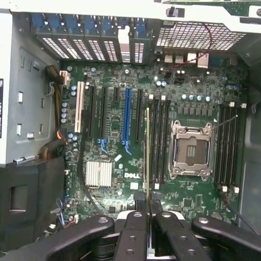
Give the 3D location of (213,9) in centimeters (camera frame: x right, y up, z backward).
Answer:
(8.6, 12.5, -22.0)

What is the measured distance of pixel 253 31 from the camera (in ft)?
0.772

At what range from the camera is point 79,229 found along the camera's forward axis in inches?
3.62

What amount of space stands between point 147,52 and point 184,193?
243 mm

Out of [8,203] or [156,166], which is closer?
[8,203]

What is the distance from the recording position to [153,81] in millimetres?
373

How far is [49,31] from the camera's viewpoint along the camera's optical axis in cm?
26.6

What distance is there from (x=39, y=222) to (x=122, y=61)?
0.890 ft

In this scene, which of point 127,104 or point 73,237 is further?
point 127,104

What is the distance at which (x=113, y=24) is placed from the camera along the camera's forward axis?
259mm

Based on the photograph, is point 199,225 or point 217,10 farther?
point 217,10

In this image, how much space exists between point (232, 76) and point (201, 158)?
15.4 centimetres

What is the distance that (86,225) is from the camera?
95mm

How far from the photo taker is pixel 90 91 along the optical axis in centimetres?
36.5

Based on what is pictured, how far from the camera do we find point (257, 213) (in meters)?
0.317

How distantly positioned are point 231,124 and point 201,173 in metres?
0.100

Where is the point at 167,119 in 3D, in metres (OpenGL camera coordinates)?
(0.064, 0.019, -0.371)
